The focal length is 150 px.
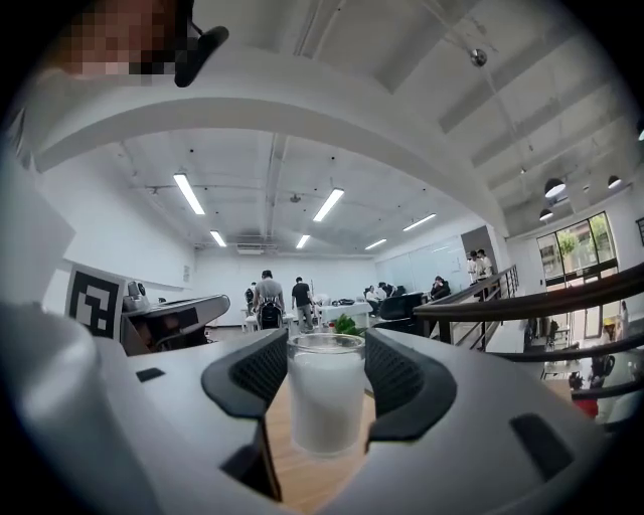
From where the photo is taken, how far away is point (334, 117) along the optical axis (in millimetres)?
755

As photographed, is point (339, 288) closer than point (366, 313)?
No

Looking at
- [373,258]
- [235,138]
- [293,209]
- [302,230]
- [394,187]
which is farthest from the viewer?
[373,258]

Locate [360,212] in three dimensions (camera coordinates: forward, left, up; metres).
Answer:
(5.117, -1.292, 1.531)

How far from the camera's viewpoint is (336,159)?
2848 mm

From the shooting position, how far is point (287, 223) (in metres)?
5.402

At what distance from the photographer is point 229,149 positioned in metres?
2.061

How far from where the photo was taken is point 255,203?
3790mm

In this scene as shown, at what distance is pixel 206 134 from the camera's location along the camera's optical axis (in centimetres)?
165.6

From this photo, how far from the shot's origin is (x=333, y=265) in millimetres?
6892

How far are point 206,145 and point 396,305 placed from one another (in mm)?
3428

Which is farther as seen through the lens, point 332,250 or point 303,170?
point 332,250

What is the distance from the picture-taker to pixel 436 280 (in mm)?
4448

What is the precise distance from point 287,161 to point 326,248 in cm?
454.2

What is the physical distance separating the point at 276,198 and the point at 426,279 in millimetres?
5866

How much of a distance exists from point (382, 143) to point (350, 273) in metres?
6.393

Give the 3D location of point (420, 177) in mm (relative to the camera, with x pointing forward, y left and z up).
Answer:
(1312, -993, 815)
